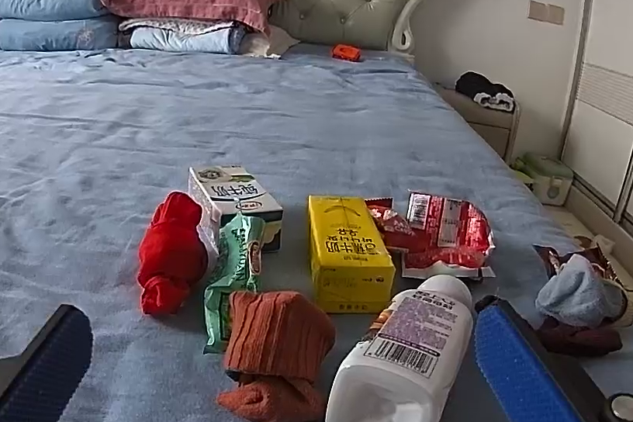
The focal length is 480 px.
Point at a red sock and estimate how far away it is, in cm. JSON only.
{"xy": [170, 254], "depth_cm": 28.6}
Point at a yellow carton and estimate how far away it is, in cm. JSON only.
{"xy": [346, 252], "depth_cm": 31.2}
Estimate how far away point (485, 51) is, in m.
2.071
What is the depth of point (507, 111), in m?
1.783
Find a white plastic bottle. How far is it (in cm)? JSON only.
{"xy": [402, 367], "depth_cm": 18.3}
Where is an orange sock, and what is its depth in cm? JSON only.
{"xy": [278, 355], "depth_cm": 20.7}
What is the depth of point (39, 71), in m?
1.121
